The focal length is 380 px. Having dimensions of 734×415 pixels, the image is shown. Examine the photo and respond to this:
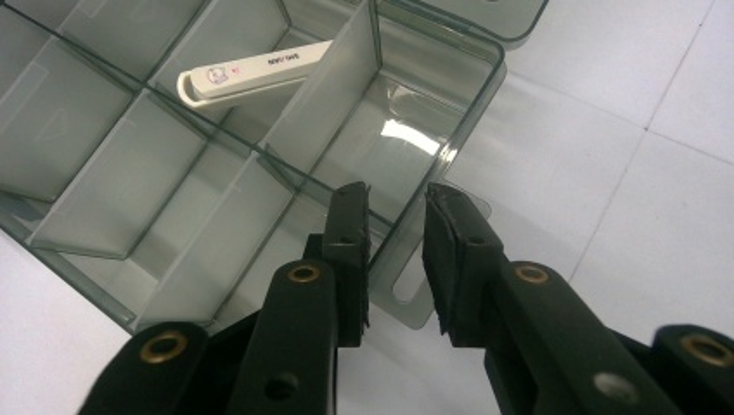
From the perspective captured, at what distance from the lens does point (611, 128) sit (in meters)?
0.144

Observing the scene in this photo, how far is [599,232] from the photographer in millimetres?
135

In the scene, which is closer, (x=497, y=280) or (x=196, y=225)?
(x=497, y=280)

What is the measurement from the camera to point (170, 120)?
0.456 feet

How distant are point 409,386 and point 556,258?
69mm

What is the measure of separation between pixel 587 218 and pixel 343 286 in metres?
0.106

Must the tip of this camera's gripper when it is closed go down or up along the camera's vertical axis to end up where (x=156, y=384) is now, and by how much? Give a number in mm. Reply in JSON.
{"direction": "down", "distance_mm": 17}

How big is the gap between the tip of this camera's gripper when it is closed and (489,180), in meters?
0.053

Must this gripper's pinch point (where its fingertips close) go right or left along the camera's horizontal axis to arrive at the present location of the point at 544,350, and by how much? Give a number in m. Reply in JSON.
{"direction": "right", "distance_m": 0.016}

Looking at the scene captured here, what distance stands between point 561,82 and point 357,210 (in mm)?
116

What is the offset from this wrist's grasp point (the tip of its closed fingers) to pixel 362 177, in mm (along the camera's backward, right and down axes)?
(-39, -10, -19)

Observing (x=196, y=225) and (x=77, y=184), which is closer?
(x=77, y=184)

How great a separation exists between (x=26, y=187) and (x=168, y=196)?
0.057m

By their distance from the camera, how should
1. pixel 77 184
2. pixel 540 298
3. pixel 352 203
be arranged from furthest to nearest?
1. pixel 77 184
2. pixel 352 203
3. pixel 540 298

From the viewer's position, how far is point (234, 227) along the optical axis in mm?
124

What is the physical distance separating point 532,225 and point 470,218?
0.068 meters

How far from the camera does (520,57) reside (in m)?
0.157

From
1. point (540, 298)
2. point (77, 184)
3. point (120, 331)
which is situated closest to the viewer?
point (540, 298)

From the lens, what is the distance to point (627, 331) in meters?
0.126

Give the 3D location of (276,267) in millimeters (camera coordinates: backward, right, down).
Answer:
(-146, -35, 23)

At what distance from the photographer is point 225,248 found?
0.413ft

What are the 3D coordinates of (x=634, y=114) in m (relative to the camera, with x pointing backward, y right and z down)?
(-0.144, 0.104, -0.036)

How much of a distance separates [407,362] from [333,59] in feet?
0.350

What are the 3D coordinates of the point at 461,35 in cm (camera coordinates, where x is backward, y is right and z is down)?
(-11.5, 2.9, -5.3)

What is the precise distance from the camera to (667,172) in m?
0.137

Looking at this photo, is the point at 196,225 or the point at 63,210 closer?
the point at 63,210

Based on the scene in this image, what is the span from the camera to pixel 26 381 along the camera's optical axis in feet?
0.486
